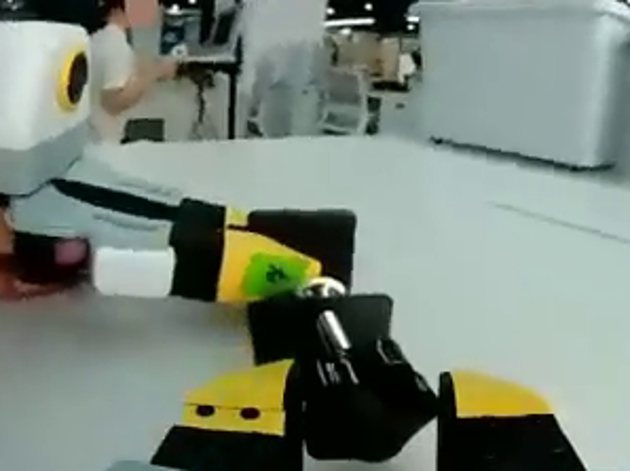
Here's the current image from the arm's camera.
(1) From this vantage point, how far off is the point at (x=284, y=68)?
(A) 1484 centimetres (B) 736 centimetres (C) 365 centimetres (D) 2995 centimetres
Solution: C
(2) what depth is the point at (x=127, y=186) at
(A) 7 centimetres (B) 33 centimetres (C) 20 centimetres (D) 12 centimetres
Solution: C
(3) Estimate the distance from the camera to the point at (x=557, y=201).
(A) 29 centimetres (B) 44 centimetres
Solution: B
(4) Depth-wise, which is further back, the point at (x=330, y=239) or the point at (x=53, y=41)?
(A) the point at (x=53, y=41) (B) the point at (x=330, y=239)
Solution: B
